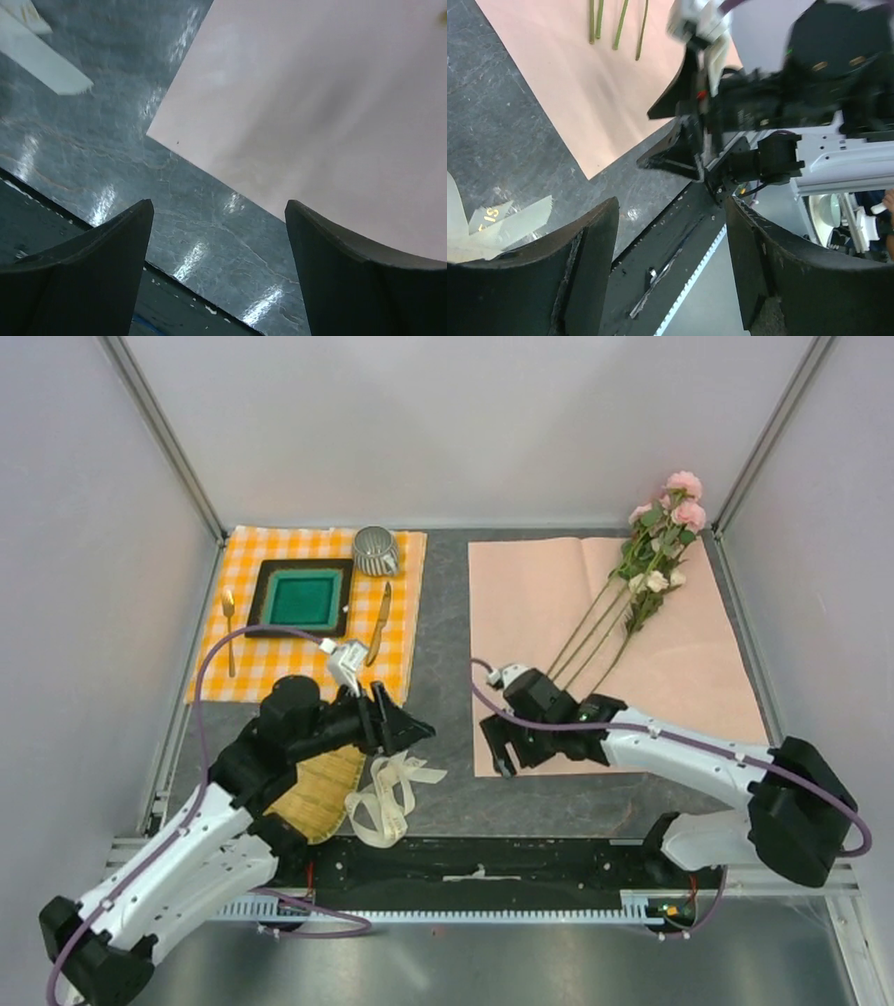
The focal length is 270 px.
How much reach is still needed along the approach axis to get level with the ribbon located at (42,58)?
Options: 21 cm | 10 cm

10 cm

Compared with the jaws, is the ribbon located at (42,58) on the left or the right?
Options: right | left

left

